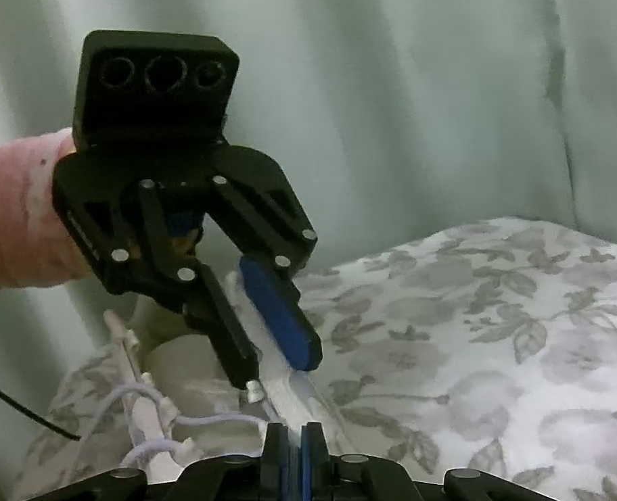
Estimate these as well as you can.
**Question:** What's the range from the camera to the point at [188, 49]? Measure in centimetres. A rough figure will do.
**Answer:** 25 centimeters

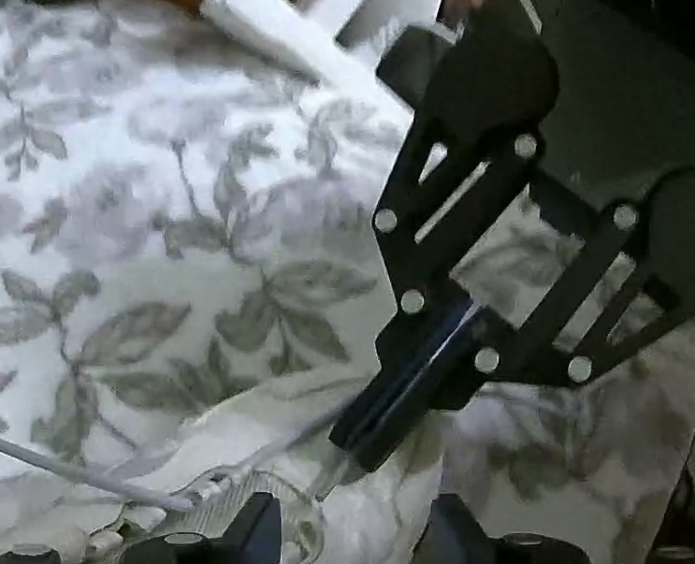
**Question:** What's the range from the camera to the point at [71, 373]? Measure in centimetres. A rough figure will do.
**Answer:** 28 centimeters

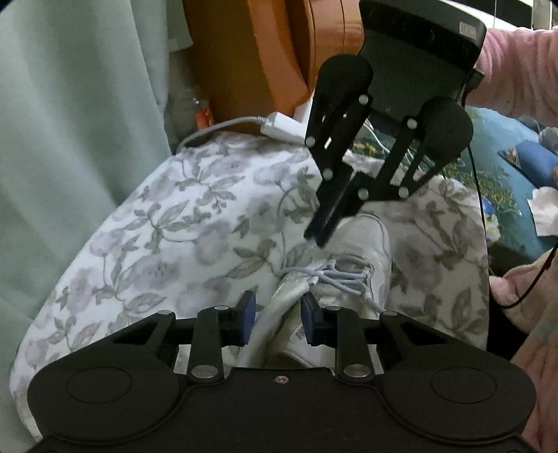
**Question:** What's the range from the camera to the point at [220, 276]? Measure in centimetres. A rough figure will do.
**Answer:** 28 centimeters

